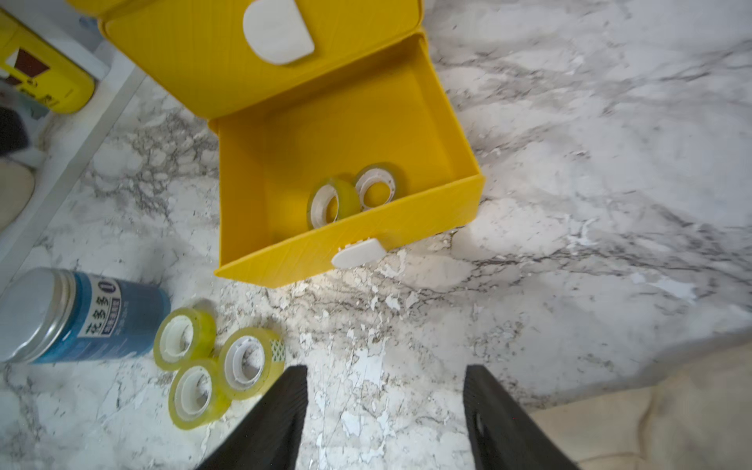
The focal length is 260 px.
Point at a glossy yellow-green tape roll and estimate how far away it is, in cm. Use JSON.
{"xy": [186, 333], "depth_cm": 24.3}
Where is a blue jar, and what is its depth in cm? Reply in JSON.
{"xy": [71, 315], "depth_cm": 19.0}
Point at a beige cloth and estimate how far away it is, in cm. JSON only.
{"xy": [680, 425], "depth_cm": 14.0}
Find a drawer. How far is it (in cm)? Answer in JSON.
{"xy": [372, 113], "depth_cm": 26.6}
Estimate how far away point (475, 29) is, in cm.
27.7
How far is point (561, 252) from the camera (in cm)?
18.8
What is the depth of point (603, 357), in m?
0.163
